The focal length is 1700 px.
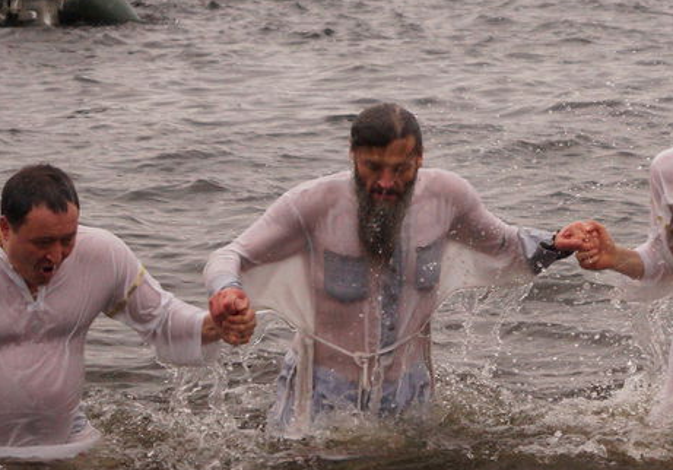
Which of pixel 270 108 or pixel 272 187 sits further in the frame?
pixel 270 108

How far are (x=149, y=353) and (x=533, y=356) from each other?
86.5 inches

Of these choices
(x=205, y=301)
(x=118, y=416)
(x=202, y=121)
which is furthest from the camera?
(x=202, y=121)

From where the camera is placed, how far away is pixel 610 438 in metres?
7.90

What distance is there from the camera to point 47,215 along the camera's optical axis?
20.4 feet

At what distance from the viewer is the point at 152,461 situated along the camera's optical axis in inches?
305

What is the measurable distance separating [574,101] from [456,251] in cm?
974

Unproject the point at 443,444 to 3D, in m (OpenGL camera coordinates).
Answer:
(0.49, -0.97, -7.83)

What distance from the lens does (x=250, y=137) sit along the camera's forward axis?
1533 centimetres

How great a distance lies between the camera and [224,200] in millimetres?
13132

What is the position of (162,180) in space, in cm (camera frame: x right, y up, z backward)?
(-140, 44, -1369)

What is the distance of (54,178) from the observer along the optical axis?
6259 mm

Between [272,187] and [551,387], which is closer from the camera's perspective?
[551,387]

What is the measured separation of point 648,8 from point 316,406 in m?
16.9

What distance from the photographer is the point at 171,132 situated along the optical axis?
15590mm

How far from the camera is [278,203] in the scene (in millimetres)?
7077

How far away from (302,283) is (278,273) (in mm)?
114

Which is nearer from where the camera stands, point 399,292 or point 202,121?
point 399,292

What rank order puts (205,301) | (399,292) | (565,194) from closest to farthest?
(399,292) → (205,301) → (565,194)

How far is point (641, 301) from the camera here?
750 centimetres

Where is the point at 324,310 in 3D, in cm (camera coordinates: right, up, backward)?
(-5, -32, -714)

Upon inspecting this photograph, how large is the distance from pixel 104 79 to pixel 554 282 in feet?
28.3

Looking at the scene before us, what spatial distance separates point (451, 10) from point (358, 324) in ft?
54.2
